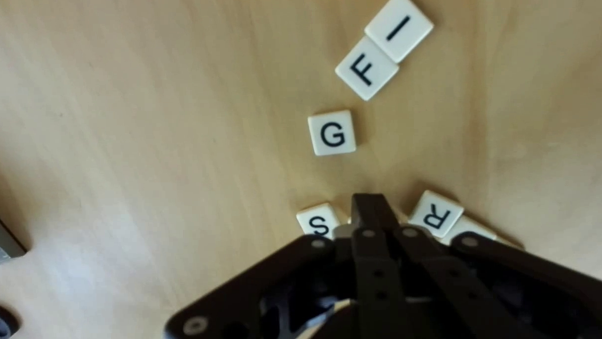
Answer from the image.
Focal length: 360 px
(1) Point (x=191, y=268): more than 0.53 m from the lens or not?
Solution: Nope.
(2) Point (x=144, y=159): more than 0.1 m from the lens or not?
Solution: Yep.
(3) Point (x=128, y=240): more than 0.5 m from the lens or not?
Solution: Nope.
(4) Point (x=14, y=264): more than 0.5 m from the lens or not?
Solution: Nope.
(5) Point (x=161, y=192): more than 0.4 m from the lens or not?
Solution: Nope.
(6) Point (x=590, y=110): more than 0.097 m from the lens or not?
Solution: Yep.
